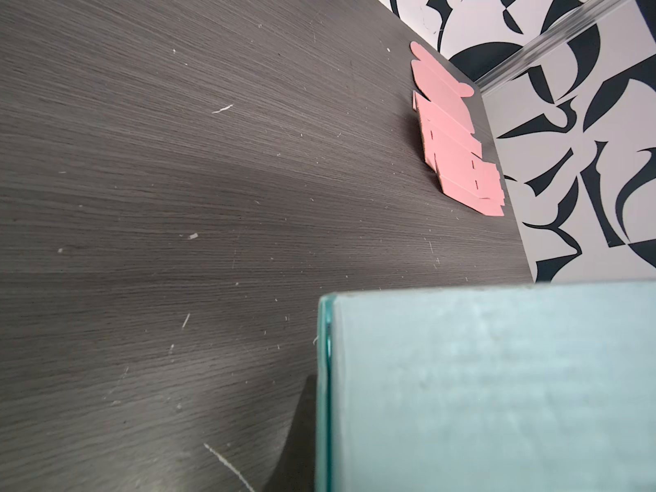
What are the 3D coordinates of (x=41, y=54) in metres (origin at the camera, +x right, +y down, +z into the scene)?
(-0.188, -0.117, 0.177)

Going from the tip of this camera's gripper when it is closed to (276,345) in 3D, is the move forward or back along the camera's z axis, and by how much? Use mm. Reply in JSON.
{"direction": "forward", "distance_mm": 133}

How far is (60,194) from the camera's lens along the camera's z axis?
168mm

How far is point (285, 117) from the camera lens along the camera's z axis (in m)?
0.29

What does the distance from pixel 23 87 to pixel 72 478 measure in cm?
21.2

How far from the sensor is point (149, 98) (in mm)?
211

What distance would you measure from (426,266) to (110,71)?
0.38m

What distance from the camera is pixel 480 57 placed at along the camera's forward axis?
2.250 ft

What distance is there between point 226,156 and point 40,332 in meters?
0.16

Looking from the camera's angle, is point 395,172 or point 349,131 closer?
point 349,131

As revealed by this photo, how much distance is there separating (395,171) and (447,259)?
0.484 feet

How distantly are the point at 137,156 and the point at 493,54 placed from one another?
2.763 ft

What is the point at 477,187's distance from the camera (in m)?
0.55

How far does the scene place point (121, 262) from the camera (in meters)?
0.18

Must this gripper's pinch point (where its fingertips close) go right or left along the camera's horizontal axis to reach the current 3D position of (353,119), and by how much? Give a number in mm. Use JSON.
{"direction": "right", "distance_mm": 34}

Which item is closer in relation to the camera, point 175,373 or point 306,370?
point 175,373

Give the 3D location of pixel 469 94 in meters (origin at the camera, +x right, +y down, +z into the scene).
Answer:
(0.329, -0.330, 0.626)

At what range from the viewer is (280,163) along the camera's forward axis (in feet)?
0.89

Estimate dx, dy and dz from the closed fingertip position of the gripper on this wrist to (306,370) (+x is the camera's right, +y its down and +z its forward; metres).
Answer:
(-0.018, 0.052, 0.144)

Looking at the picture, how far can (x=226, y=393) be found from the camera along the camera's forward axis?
20.0 centimetres

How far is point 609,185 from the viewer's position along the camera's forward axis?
565mm

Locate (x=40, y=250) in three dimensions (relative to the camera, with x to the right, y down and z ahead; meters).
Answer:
(-0.164, 0.002, 0.158)

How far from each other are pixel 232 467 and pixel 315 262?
0.16 metres

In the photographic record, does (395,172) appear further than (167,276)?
Yes

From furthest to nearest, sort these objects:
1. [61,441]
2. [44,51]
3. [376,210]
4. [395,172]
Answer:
[395,172], [376,210], [44,51], [61,441]

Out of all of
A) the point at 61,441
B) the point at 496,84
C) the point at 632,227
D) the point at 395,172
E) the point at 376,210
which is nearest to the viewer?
the point at 61,441

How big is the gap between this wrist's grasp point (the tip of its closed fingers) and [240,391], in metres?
0.14
